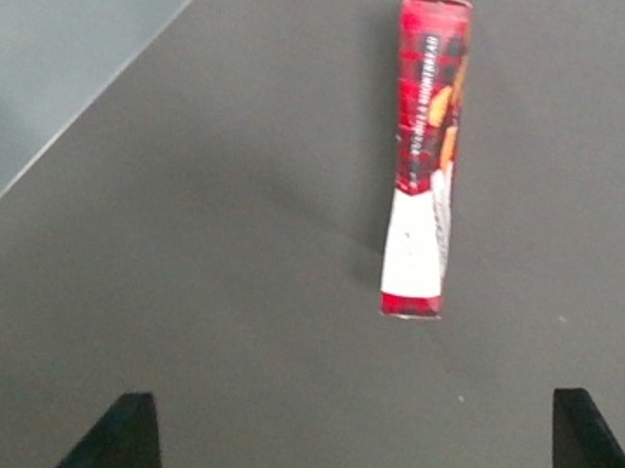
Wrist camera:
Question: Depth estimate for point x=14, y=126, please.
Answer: 1.43 metres

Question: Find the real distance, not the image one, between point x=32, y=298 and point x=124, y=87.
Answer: 0.21 metres

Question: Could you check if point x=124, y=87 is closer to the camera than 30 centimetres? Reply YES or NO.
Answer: NO

